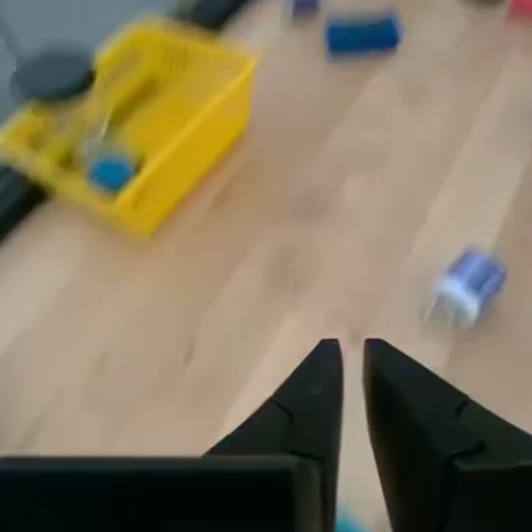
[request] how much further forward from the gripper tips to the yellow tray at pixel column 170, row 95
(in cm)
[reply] 32.4
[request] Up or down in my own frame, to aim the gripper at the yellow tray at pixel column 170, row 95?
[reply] up
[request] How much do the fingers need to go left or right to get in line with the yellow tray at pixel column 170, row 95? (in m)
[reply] left 0.122
